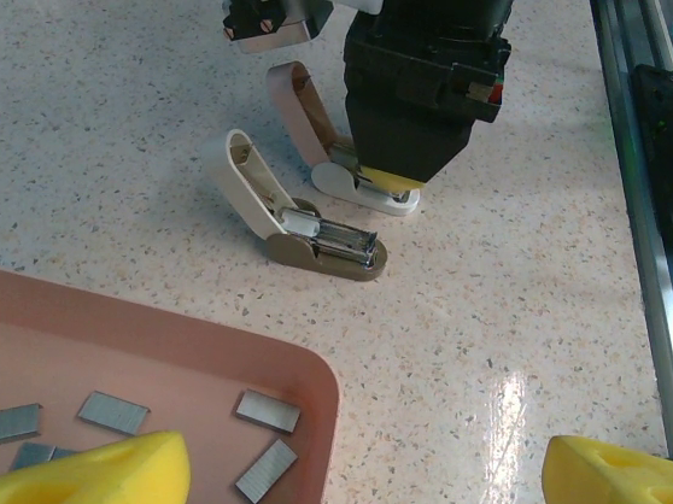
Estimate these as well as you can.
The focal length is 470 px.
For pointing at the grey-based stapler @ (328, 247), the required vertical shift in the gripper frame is down.
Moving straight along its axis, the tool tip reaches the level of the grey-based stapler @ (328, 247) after 17 centimeters.
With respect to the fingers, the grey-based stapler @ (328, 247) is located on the left.
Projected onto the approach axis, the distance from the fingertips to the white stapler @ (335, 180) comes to 21 centimeters.
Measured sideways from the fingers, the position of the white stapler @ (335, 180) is 2 centimeters left.
